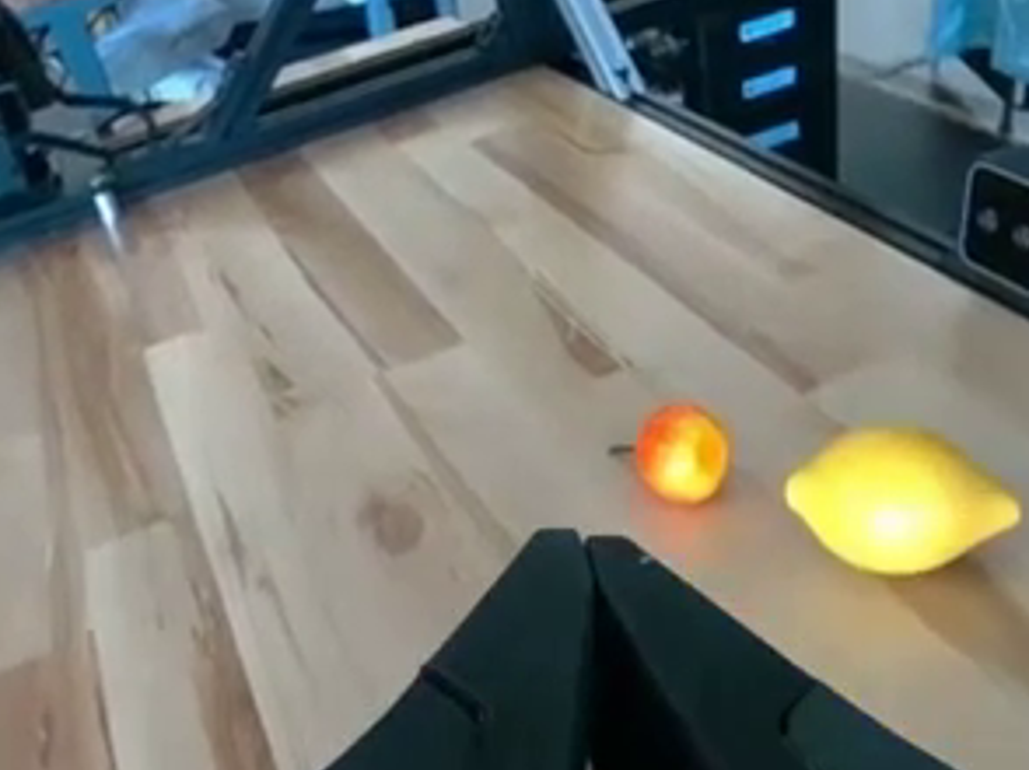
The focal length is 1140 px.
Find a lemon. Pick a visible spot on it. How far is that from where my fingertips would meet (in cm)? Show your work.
Where the fingertips would meet: pixel (581, 608), depth: about 11.0 cm
Lemon: pixel (894, 498), depth: about 32.2 cm
Ahead = object depth - fingertip depth = 32.2 - 11.0 = 21.2 cm
Right of the fingertips: about 10.9 cm
Down from the fingertips: about 0.6 cm
Straight-line distance = sqrt(ahead^2 + right^2 + down^2) = sqrt(21.2^2 + 10.9^2 + 0.6^2) = 23.8 cm
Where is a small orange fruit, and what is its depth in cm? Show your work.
Location: (684, 453)
Opposite edges: (680, 407), (680, 502)
Apparent size = 502 - 407 = 95 px
Real size: about 3.1 cm
Distance from the camera = focal length * real size / apparent size = 1140 * 3.1 / 95 = 37.2 cm
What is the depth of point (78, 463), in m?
0.485
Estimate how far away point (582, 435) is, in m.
0.430
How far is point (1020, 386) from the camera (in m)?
0.402
